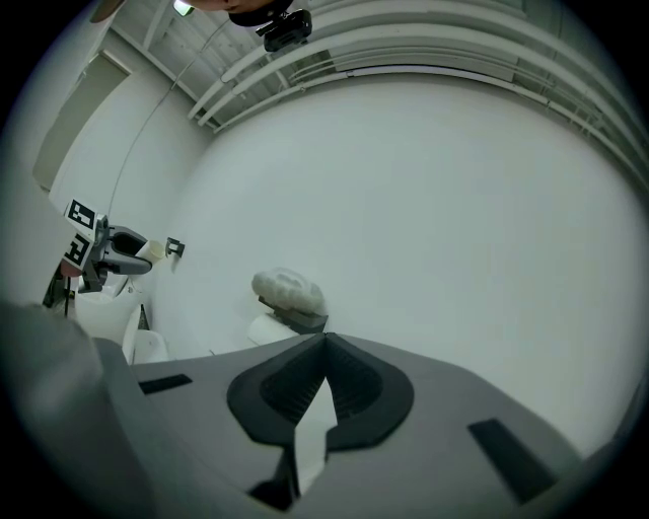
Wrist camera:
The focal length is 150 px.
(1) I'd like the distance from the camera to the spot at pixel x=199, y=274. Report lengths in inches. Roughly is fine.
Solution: 26
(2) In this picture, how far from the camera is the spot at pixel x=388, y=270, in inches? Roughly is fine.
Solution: 14
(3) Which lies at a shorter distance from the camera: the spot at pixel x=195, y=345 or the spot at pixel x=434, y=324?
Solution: spot at pixel x=434, y=324
